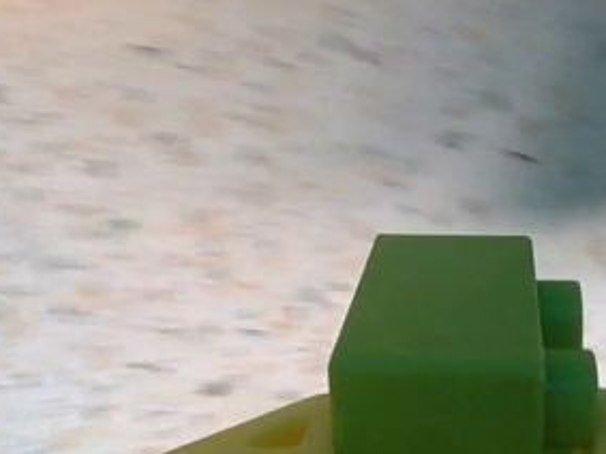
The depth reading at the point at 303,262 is 157 millimeters.
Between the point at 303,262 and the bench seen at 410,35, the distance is 47 millimeters.
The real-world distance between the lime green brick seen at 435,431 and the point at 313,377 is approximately 86 millimeters.
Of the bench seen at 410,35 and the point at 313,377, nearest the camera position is the bench seen at 410,35.
